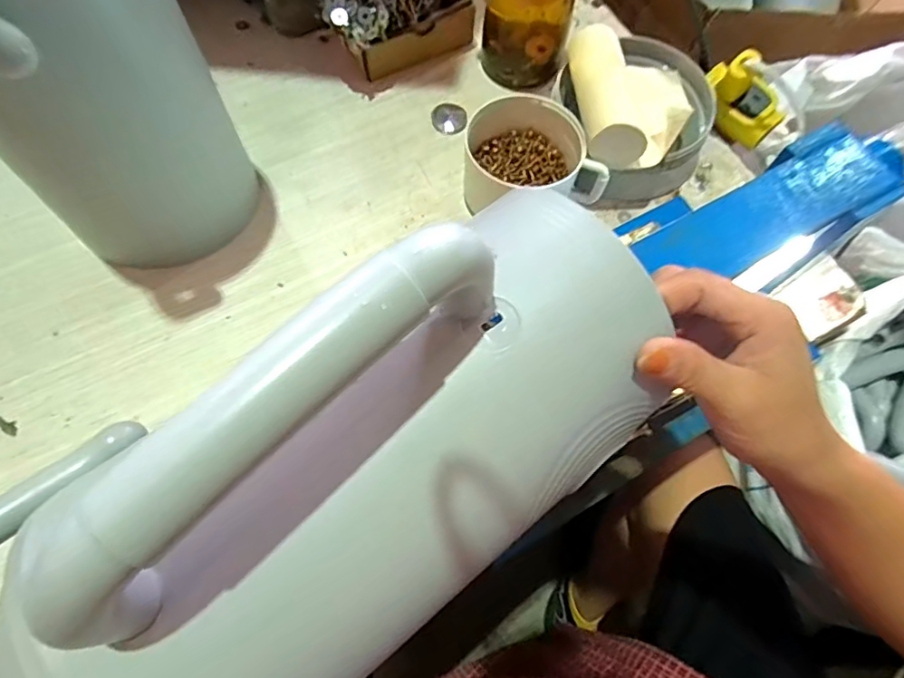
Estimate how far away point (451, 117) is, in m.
0.61
